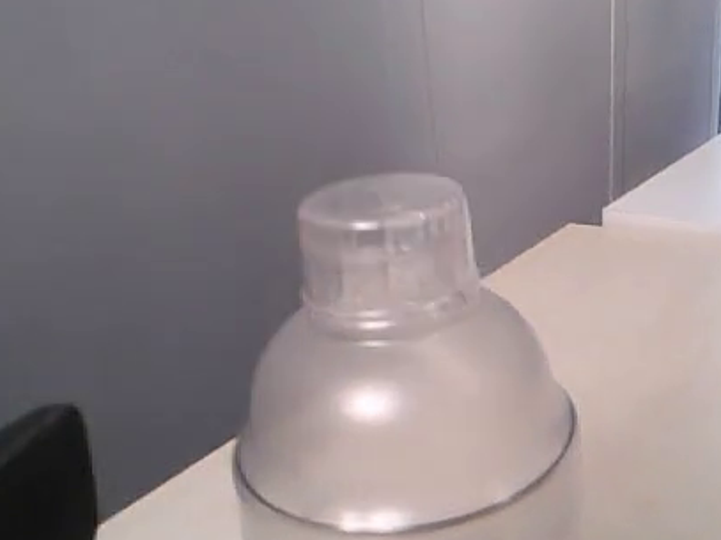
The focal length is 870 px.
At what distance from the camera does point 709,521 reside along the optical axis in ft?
1.38

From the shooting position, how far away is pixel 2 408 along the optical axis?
731mm

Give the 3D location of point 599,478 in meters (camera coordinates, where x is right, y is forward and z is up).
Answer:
(0.128, 0.464, -0.112)

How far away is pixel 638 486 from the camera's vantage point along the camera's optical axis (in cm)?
45.3

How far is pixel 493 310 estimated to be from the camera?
22.3 cm

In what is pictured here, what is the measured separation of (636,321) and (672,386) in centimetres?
10.4

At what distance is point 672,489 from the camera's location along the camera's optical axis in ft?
1.47

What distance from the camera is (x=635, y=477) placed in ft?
1.51

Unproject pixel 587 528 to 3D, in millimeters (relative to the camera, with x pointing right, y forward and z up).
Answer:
(111, 427, -127)

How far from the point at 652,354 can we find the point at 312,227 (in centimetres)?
44.0

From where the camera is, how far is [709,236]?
2.543 feet

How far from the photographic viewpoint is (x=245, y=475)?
0.22m
